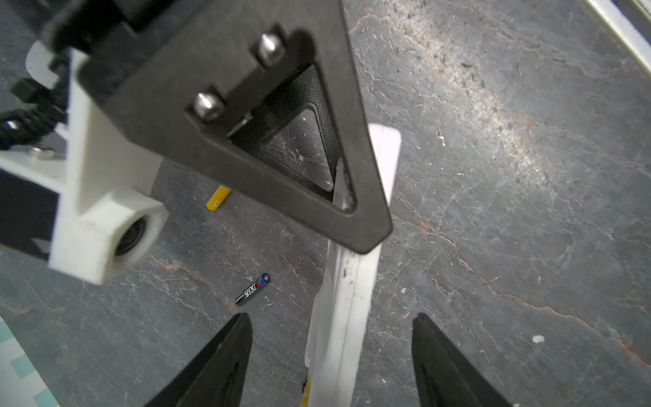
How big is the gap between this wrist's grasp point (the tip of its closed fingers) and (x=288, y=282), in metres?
0.14

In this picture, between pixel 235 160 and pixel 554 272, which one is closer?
pixel 235 160

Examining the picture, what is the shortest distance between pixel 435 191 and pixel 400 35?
0.390ft

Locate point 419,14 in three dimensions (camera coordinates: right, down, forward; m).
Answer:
(0.069, -0.131, 0.175)

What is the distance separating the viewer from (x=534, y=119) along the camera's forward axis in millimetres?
166

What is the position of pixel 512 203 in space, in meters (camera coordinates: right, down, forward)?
(0.140, 0.005, 0.175)

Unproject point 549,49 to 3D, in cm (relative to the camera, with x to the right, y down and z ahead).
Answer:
(15.5, -9.7, 16.0)

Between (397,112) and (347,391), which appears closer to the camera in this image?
(347,391)

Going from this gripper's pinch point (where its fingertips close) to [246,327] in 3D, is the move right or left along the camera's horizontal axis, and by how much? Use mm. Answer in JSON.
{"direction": "left", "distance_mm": 32}

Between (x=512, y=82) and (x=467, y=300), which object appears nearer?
(x=512, y=82)

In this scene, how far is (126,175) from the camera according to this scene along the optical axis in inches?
3.87

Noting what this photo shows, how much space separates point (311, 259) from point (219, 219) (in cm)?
10.4

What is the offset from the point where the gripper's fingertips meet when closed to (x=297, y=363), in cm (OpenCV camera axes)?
(-3.2, 10.8, 13.8)

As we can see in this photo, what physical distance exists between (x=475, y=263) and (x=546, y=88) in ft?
0.43

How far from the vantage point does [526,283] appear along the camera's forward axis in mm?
179

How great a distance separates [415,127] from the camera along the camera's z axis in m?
0.18

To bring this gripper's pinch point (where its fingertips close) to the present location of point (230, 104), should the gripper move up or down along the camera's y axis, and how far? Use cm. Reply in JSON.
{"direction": "up", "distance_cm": 7.5}

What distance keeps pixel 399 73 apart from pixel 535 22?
95 mm

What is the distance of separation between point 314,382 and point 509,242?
173 mm

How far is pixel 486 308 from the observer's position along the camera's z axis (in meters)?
0.19

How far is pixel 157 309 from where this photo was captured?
0.869 feet

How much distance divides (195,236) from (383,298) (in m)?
0.20

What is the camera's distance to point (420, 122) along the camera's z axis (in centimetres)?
18.3

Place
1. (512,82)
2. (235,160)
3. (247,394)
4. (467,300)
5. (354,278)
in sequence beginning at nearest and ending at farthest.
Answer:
(235,160) < (354,278) < (512,82) < (467,300) < (247,394)

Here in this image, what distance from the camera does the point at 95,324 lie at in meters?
0.29

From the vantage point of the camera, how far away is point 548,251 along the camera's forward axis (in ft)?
0.57

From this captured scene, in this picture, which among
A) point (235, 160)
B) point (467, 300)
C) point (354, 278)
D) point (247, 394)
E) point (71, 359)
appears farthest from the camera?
point (71, 359)
